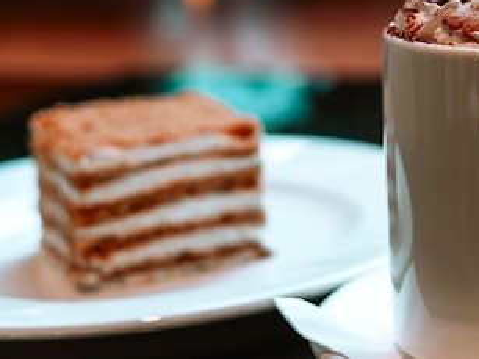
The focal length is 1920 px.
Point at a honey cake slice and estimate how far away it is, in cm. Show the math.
Pixel: (147, 185)
Edges: (38, 182), (260, 185)
Size in the image = √((260 − 38)² + (185 − 182)²) = 222 px
Real size ≈ 8.1 cm
Depth = focal length × real size ÷ size in the image = 1920 × 8.1 ÷ 222 = 70.1 cm
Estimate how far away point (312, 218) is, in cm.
71.5
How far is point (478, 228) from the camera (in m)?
0.550
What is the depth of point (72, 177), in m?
0.680
